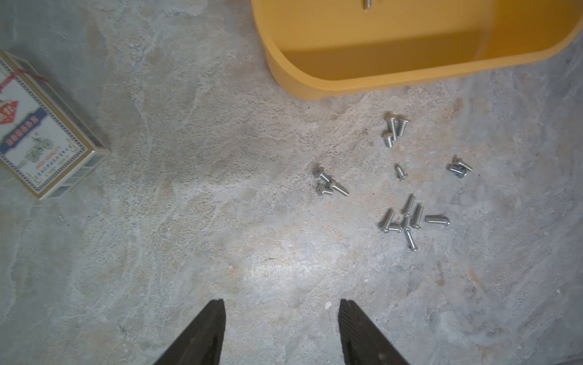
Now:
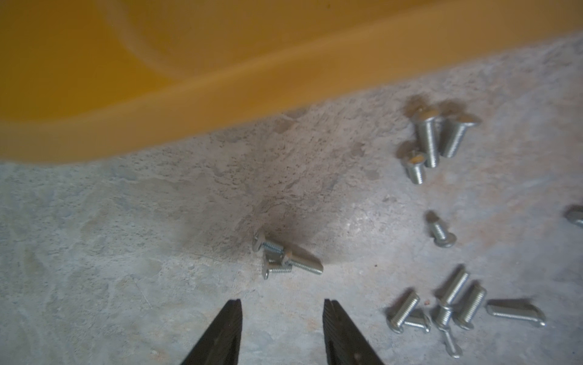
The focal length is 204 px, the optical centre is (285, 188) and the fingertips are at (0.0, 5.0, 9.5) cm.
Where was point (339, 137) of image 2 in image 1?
[357, 125]
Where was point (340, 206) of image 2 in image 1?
[357, 158]
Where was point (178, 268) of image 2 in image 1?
[266, 194]
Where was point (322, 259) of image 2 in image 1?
[348, 189]
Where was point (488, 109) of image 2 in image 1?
[412, 119]
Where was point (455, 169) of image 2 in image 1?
[403, 144]
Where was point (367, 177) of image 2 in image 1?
[369, 144]
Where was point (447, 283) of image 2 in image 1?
[406, 205]
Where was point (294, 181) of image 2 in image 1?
[337, 144]
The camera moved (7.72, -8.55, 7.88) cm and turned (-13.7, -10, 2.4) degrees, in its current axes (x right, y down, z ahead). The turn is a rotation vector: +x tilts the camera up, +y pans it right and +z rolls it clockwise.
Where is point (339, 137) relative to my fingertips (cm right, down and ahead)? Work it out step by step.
Same point in image 1: (357, 125)
Lens distortion: small
Without the rotation = (357, 125) rotated by (13.7, 10, -2.4) degrees = (408, 53)
Disparity in y = 53 - 137 = -84 px
Pixels from centre = 53 - 188 = -135 px
Depth = (focal length * move down - pixels from centre * move ahead) / disparity = (204 * (-8.55) - (-135) * 7.88) / (-84) = (-1744.2 - (-1063.8)) / (-84) = -680.4 / (-84) = 8.1 cm
Right of the camera = (x - centre x) * depth / focal length = (339 - 285) * 8.1 / 204 = 2.1 cm
Down from the camera = (y - centre y) * depth / focal length = (137 - 188) * 8.1 / 204 = -2.0 cm
Offset = (right, down, depth) - fingertips = (2.1, -2.0, 8.1) - (0.0, 5.0, 9.5) = (2.1, -7.0, -1.4) cm
If I closed now, would that point be between the fingertips? no
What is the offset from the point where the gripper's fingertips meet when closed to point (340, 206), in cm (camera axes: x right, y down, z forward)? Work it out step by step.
Same point in image 1: (357, 158)
Lens distortion: small
Without the rotation = (357, 158) rotated by (13.7, 10, -2.4) degrees = (405, 96)
Disparity in y = 96 - 206 = -110 px
Pixels from centre = 96 - 188 = -92 px
Depth = (focal length * move down - pixels from centre * move ahead) / disparity = (204 * (-8.55) - (-92) * 7.88) / (-110) = (-1744.2 - (-724.96)) / (-110) = -1019.24 / (-110) = 9.3 cm
Right of the camera = (x - centre x) * depth / focal length = (340 - 285) * 9.3 / 204 = 2.5 cm
Down from the camera = (y - centre y) * depth / focal length = (206 - 188) * 9.3 / 204 = 0.8 cm
Offset = (right, down, depth) - fingertips = (2.5, 0.8, 9.3) - (0.0, 5.0, 9.5) = (2.5, -4.2, -0.2) cm
If I closed now, would that point be between the fingertips? no
